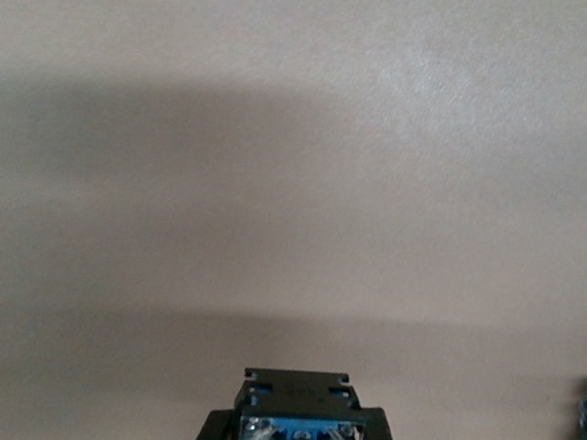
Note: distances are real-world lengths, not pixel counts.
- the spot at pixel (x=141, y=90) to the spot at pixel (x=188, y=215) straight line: 1.8 in
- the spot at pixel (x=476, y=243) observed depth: 7.8 in
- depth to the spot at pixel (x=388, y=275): 7.9 in
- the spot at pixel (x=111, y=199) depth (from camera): 7.6 in
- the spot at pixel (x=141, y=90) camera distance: 7.3 in
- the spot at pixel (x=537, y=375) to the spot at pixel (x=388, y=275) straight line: 3.2 in
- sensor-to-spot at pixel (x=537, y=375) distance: 8.2 in
